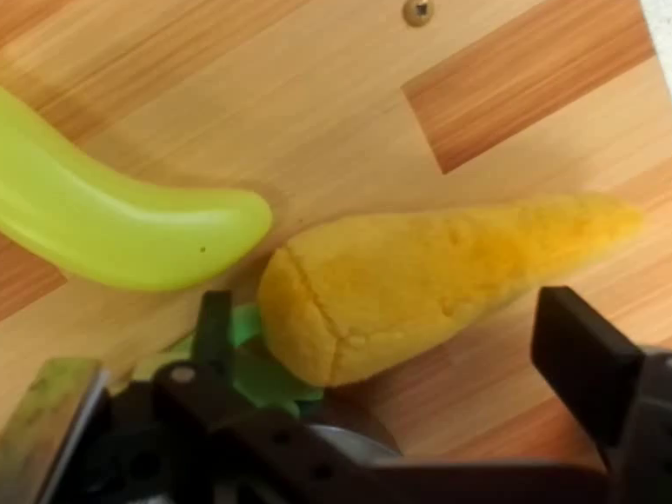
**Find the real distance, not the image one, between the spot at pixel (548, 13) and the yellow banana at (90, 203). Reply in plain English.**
In the real scene, the spot at pixel (548, 13) and the yellow banana at (90, 203) are separated by 13.2cm, point to point.

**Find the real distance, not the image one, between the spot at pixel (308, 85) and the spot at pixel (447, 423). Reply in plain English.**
In the real scene, the spot at pixel (308, 85) and the spot at pixel (447, 423) are separated by 12.6cm, point to point.

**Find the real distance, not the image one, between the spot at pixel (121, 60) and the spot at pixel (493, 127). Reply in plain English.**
In the real scene, the spot at pixel (121, 60) and the spot at pixel (493, 127) are separated by 10.5cm, point to point.

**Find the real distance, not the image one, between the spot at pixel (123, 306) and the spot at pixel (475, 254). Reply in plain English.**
In the real scene, the spot at pixel (123, 306) and the spot at pixel (475, 254) are separated by 10.4cm, point to point.

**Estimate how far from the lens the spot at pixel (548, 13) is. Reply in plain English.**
The spot at pixel (548, 13) lies at roughly 17.8cm from the camera.

